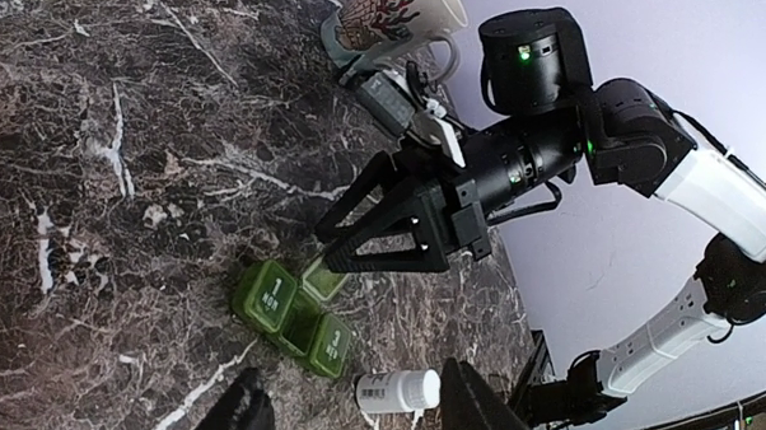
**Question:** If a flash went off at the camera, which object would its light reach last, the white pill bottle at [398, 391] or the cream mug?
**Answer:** the cream mug

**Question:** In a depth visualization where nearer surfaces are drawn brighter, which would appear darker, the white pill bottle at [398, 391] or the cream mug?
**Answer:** the cream mug

